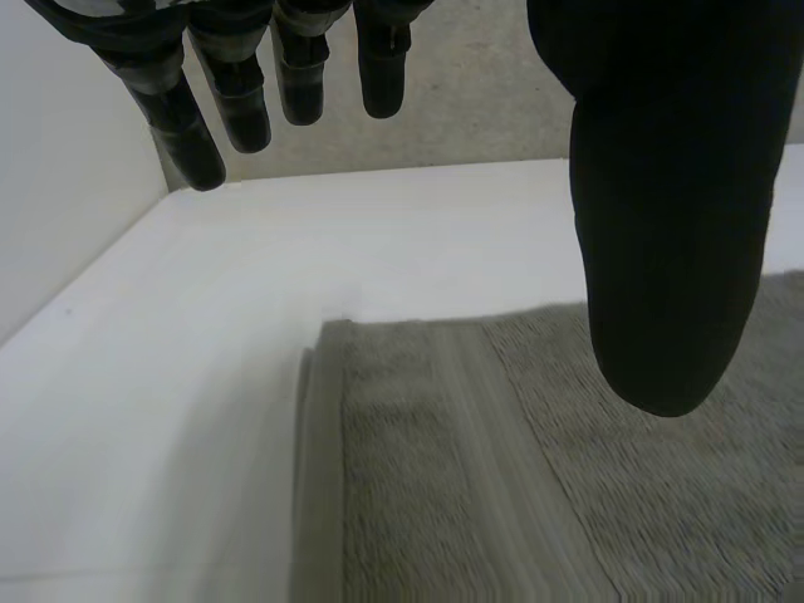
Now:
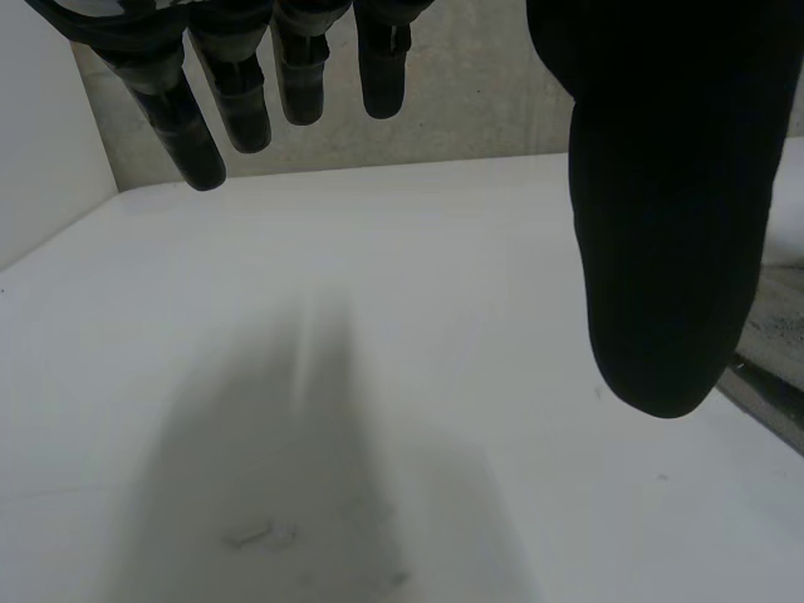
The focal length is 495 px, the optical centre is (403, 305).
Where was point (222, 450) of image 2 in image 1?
[304, 521]
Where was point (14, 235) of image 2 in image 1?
[78, 248]
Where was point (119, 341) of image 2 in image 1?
[189, 378]
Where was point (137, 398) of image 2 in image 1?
[213, 451]
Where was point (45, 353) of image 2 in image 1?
[119, 389]
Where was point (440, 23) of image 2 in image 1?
[500, 18]
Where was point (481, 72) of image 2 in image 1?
[541, 70]
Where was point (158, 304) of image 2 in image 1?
[223, 335]
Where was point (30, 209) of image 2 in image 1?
[92, 220]
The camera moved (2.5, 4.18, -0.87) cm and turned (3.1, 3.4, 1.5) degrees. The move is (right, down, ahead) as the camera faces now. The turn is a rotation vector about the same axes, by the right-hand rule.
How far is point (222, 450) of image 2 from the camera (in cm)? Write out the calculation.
Match in image 1: (304, 521)
Lens distortion: small
Corrected for the turn = (304, 521) rotated by (-3.1, -3.4, -1.5) degrees = (276, 560)
Shift in y = 560 - 450 = 110 px
Pixels from centre = 560 - 305 = 255 px
Depth = (focal length · move down - pixels from centre · move ahead) / shift = (495 · 4.18 - 255 · (-0.87)) / 110 = (2069.1 - (-221.85)) / 110 = 2290.95 / 110 = 20.8 cm
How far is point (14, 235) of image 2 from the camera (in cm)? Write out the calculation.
Match in image 1: (78, 248)
Lens distortion: small
Corrected for the turn = (78, 248) rotated by (-3.1, -3.4, -1.5) degrees = (35, 282)
Shift in y = 282 - 235 = 47 px
Pixels from centre = 282 - 305 = -23 px
Depth = (focal length · move down - pixels from centre · move ahead) / shift = (495 · 4.18 - (-23) · (-0.87)) / 47 = (2069.1 - 20.01) / 47 = 2049.09 / 47 = 43.6 cm
